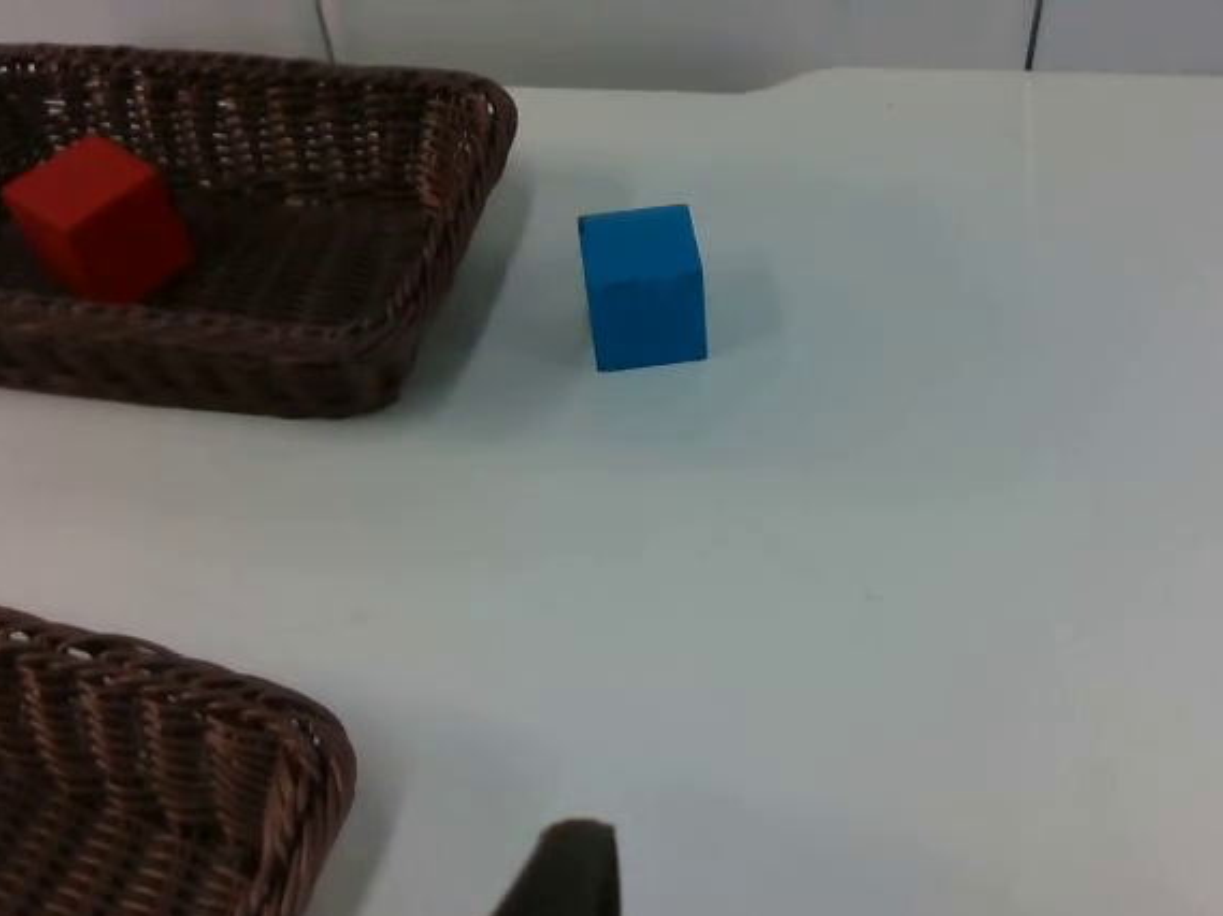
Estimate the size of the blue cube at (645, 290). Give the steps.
Physical size ≈ 6.9 cm
Edges: (635, 208), (655, 366)
Apparent size = √((655 - 635)² + (366 - 208)²) = 159 px
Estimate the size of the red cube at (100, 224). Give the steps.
Physical size ≈ 6.7 cm
Edges: (41, 263), (165, 184)
Apparent size = √((165 - 41)² + (263 - 184)²) = 147 px
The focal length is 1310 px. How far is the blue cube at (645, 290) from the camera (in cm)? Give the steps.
Depth = focal length × physical size / apparent size = 1310 × 6.9 / 159 = 56.8 cm
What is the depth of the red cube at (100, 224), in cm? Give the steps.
Depth = focal length × physical size / apparent size = 1310 × 6.7 / 147 = 59.7 cm
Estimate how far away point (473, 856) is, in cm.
43.1
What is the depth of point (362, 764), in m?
0.456
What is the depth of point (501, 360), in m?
0.590
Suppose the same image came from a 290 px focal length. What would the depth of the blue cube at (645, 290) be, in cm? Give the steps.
Depth = focal length × physical size / apparent size = 290 × 6.9 / 159 = 12.6 cm
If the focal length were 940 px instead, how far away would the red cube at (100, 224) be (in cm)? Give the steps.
Depth = focal length × physical size / apparent size = 940 × 6.7 / 147 = 42.8 cm
